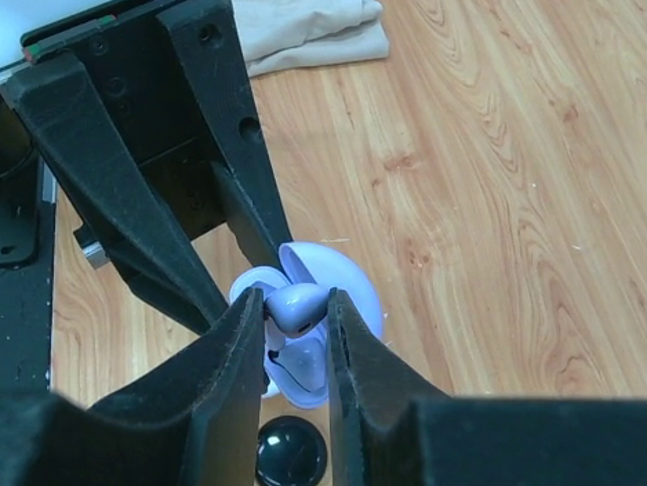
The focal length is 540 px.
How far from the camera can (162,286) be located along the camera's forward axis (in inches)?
7.80

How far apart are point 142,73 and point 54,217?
0.286 metres

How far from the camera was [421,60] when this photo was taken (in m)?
0.524

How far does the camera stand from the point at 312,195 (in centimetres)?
44.2

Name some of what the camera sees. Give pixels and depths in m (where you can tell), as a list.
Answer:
- case (322, 367)
- lavender earbud (300, 303): 0.141 m

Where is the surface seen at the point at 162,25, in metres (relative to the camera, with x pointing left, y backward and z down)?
(0.049, -0.159, -0.065)

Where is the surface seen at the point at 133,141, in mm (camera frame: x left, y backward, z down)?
(66, -185, -35)

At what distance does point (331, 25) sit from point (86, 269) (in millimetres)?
307

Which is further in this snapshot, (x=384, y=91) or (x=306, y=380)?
(x=384, y=91)

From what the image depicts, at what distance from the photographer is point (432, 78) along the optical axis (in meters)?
0.515

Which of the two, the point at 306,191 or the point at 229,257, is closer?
the point at 229,257

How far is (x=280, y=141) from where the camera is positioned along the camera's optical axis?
0.464 metres

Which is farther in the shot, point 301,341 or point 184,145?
point 184,145

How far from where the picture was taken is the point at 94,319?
0.378 metres

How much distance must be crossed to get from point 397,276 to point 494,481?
387 mm

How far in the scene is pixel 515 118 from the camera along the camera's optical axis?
0.501 metres

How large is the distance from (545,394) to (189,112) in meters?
0.323

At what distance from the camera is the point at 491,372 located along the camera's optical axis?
0.387m
